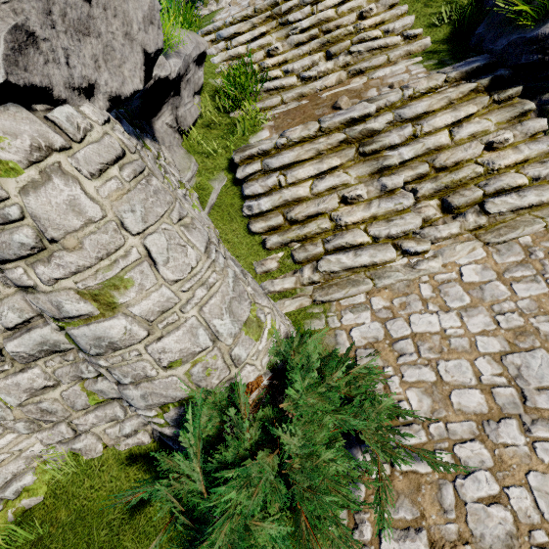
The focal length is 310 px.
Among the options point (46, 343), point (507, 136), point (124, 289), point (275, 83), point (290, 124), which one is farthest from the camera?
point (275, 83)

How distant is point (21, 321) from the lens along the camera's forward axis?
2.90 m

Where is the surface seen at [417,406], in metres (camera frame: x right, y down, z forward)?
(1.53, 1.41, 3.28)

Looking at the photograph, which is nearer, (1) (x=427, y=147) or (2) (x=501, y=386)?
(2) (x=501, y=386)

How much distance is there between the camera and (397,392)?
11.3 feet

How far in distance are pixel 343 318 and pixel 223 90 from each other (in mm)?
5504

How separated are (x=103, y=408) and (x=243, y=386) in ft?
5.29

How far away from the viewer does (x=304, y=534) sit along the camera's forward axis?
2.13m

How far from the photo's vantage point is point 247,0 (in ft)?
29.9

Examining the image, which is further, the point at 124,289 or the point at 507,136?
the point at 507,136

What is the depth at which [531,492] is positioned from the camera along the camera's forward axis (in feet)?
8.34

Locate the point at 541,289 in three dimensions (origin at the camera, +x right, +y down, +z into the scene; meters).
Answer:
(3.31, 0.18, 3.76)

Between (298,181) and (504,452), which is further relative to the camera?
(298,181)

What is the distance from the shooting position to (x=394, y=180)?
4782 mm

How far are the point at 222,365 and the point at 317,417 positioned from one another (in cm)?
106

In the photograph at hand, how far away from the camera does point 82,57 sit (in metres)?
2.76

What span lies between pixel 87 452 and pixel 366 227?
4.71m

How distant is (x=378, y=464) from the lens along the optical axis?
9.00 ft

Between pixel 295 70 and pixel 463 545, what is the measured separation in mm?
8020

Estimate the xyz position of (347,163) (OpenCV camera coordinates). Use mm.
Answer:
(1242, -1859, 5239)

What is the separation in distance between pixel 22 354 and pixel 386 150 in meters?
5.60

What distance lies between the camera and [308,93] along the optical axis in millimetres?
6584

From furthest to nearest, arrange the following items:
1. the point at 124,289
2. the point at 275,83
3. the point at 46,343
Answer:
the point at 275,83 → the point at 46,343 → the point at 124,289
